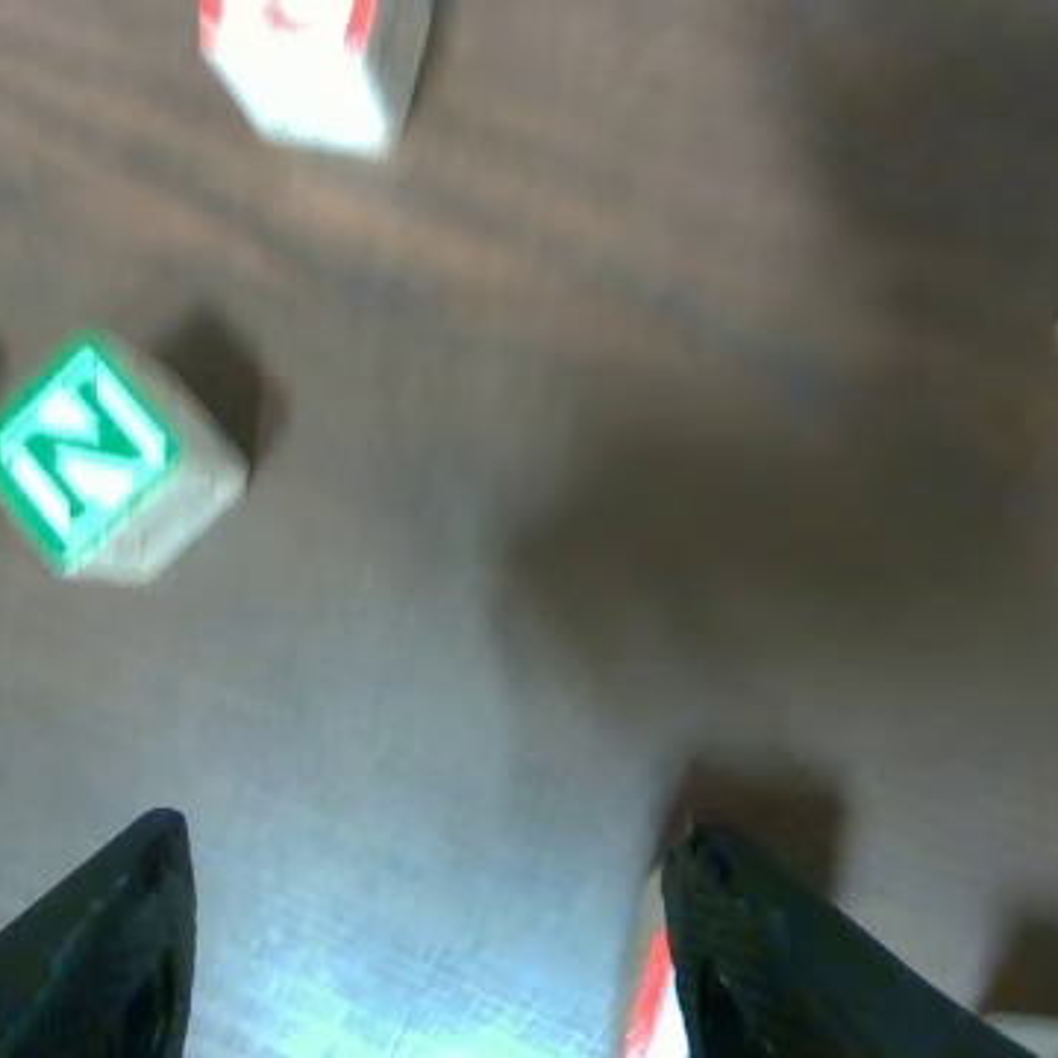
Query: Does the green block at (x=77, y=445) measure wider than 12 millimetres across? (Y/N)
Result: Y.
